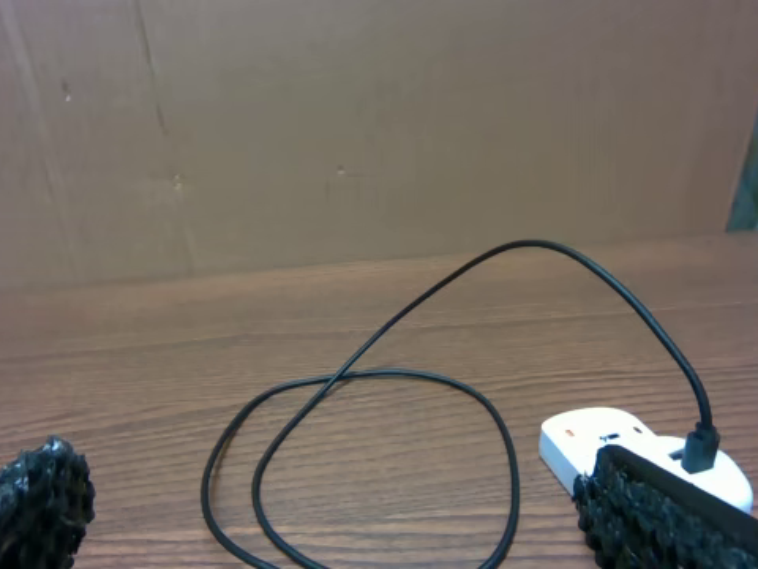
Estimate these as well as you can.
Would the hand remain short of the black plug following a 76mm forward move along its axis? Return a boolean.
True
Left of the end effector or right of it, where's the black plug?
Right
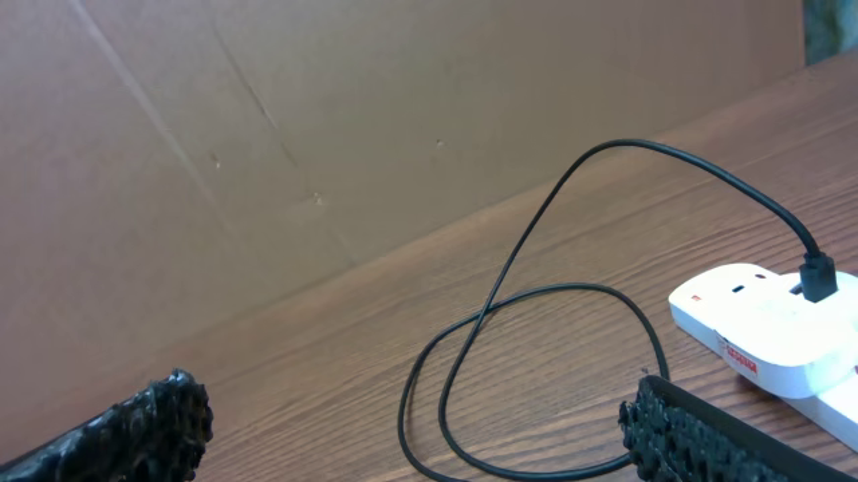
Would the hand remain short of the black plug following a 270mm forward move along its axis? Return a boolean.
False
Left of the end effector or right of it, where's the black plug?
Right
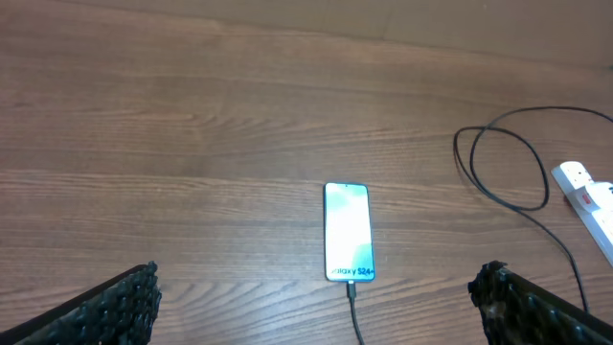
Would the hand remain short of the phone following a 180mm forward move along its axis? Return a boolean.
True
Left of the end effector or right of it, where's the phone?
Right
